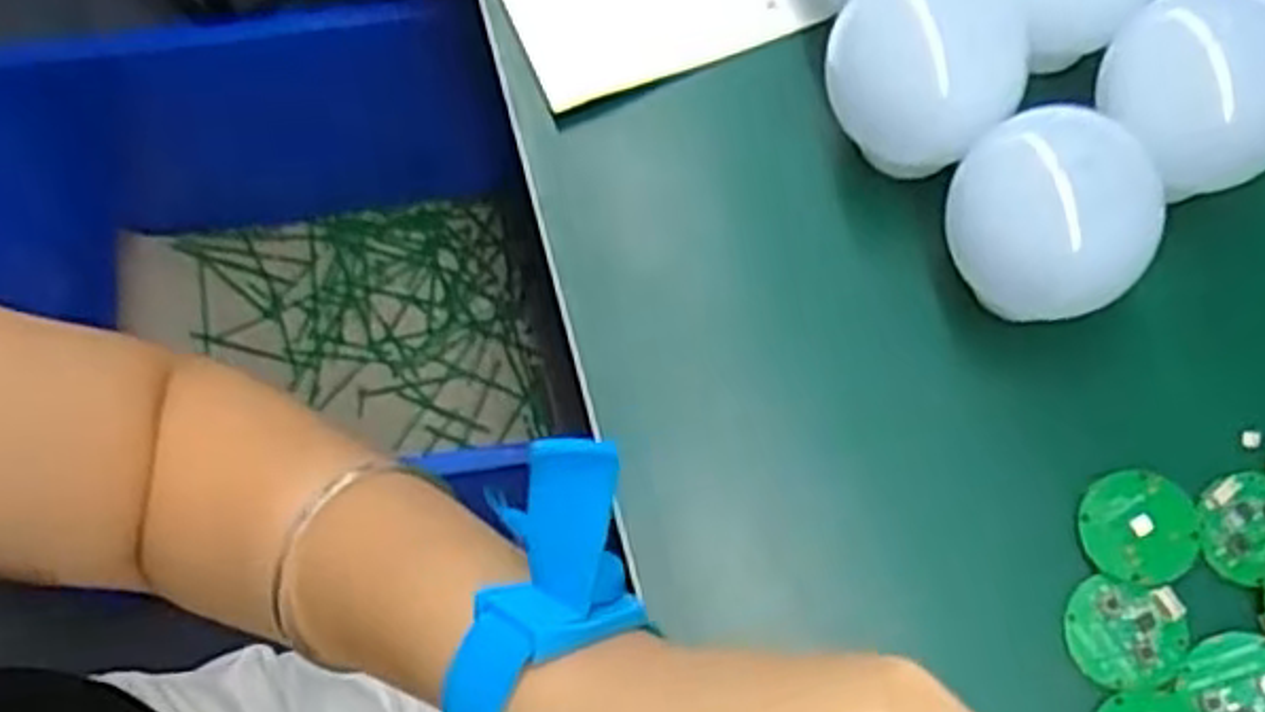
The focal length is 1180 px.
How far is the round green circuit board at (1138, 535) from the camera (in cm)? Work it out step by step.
Edge pixels: (1076, 528), (1200, 528)
True size ~ 3.7 cm
Size in pixels = 1200 - 1076 = 124 px
Distance = focal length * true size / size in pixels = 1180 * 3.7 / 124 = 35.2 cm
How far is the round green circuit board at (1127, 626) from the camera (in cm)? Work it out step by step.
Edge pixels: (1063, 634), (1190, 634)
True size ~ 3.7 cm
Size in pixels = 1190 - 1063 = 127 px
Distance = focal length * true size / size in pixels = 1180 * 3.7 / 127 = 34.4 cm
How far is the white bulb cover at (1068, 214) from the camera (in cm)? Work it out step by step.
Edge pixels: (945, 214), (1166, 214)
True size ~ 6.6 cm
Size in pixels = 1166 - 945 = 221 px
Distance = focal length * true size / size in pixels = 1180 * 6.6 / 221 = 35.2 cm
